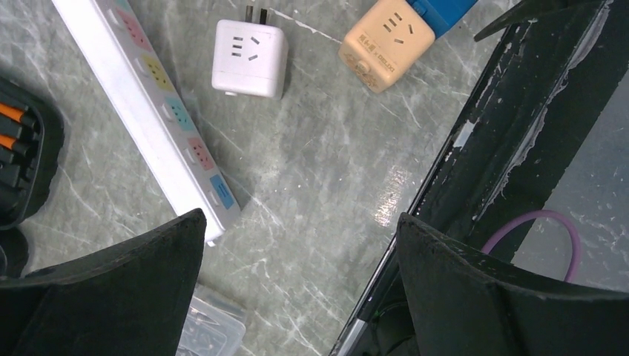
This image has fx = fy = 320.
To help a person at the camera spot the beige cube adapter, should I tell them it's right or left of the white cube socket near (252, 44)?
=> right
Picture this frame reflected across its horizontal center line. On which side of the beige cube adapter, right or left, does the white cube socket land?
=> left
